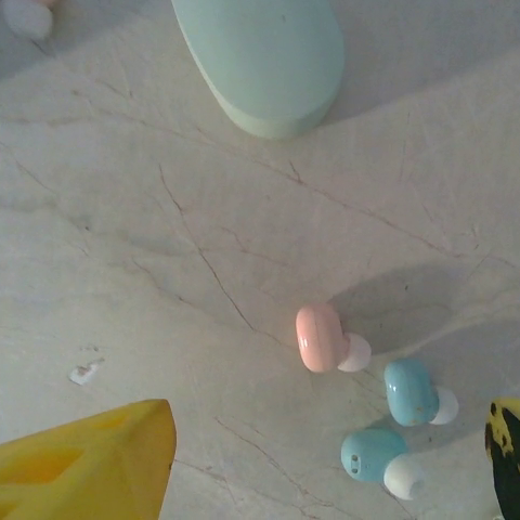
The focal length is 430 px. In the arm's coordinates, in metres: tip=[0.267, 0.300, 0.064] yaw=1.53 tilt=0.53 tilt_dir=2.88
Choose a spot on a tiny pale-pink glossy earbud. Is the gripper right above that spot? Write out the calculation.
Tiny pale-pink glossy earbud: pixel (326, 349)
Where the gripper would land: (310, 376)
Offset right in the picture ≈ 0.004 m
Offset up in the picture ≈ 0.011 m
Picture right, in the arm's axes = (cos(yaw), sin(yaw)) = (cos(1.53), sin(1.53)) = (0.041, 0.999)
Picture up, in the arm's axes = (-sin(yaw), cos(yaw)) = (-0.999, 0.041)
Move = offset right × picture right + offset up × picture up = 0.004 × (0.041, 0.999) + 0.011 × (-0.999, 0.041) = (-0.011, 0.004) m
Goal = tip + move = (0.267, 0.300) + (-0.011, 0.004) = (0.256, 0.304) m
Distance to move = √((-0.011)² + 0.004²) = 0.012 m
Lined up (within 0.02 m)? 0.012 < 0.02, so yes
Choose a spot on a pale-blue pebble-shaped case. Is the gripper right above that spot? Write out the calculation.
Pale-blue pebble-shaped case: pixel (269, 56)
Where the gripper would land: (310, 376)
Offset right in the picture ≈ -0.013 m
Offset up in the picture ≈ 0.093 m
Picture right, in the arm's axes = (cos(yaw), sin(yaw)) = (cos(1.53), sin(1.53)) = (0.041, 0.999)
Picture up, in the arm's axes = (-sin(yaw), cos(yaw)) = (-0.999, 0.041)
Move = offset right × picture right + offset up × picture up = -0.013 × (0.041, 0.999) + 0.093 × (-0.999, 0.041) = (-0.093, -0.009) m
Goal = tip + move = (0.267, 0.300) + (-0.093, -0.009) = (0.174, 0.291) m
Distance to move = √((-0.093)² + (-0.009)²) = 0.093 m
Lined up (within 0.02 m)? 0.093 ≥ 0.02, so no
